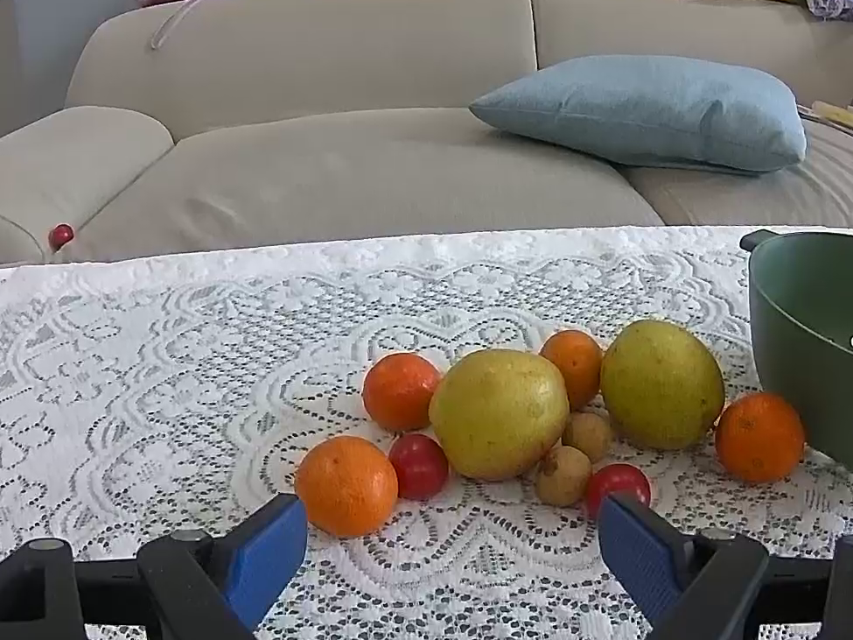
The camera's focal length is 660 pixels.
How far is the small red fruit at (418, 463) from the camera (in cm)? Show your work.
Actual size ≈ 3.2 cm
Edge pixels: (410, 433), (429, 497)
Apparent size = √((429 - 410)² + (497 - 433)²) = 67 px
Distance from the camera = focal length × actual size / apparent size = 660 × 3.2 / 67 = 31.5 cm
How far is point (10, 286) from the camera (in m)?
0.557
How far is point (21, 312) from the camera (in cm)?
50.0
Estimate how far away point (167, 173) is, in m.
0.845
